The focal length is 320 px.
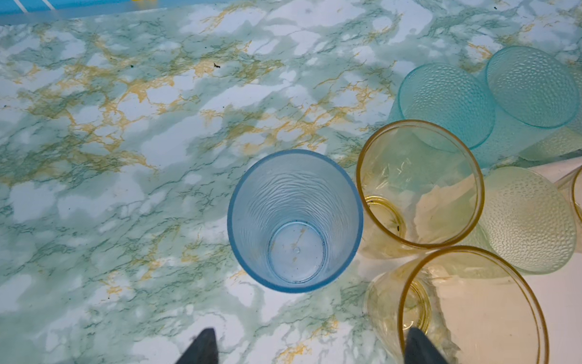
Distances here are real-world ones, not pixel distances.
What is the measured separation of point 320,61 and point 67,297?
35.9 cm

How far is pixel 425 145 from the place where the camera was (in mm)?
232

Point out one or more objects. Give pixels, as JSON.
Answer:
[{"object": "upright blue glass", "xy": [295, 222]}]

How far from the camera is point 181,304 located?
0.32 metres

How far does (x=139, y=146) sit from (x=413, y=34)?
370 mm

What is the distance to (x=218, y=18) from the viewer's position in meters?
0.43

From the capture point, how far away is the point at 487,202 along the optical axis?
0.782ft

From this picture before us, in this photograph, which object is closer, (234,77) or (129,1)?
(234,77)

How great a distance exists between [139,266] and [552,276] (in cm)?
41.0

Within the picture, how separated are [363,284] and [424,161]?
0.439 feet

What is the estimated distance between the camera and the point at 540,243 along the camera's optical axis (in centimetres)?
22.8

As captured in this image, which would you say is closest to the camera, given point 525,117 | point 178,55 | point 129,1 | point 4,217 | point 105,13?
point 525,117

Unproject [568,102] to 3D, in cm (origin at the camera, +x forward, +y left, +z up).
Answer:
(25.3, -23.3, 6.2)

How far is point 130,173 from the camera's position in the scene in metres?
0.36

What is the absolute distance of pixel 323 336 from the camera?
1.003ft

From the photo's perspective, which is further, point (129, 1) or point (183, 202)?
point (129, 1)

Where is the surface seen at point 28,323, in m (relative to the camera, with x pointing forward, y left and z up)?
(0.316, 0.237, -0.118)

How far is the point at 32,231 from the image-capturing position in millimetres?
343
